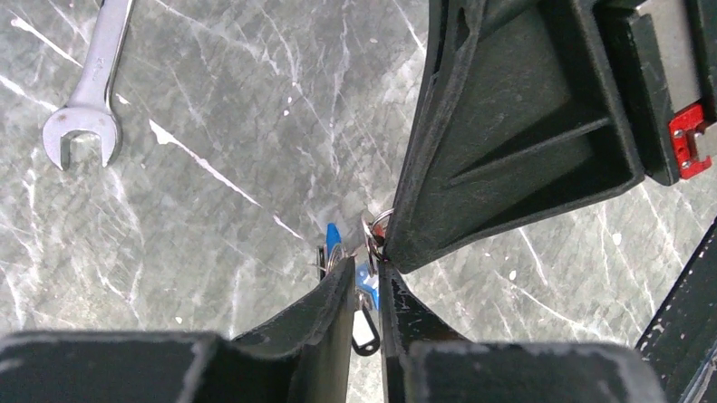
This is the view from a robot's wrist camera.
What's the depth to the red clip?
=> That's 9.2 cm.
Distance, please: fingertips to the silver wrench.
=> roughly 25.4 cm
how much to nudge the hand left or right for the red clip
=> Should be 7.9 cm right.
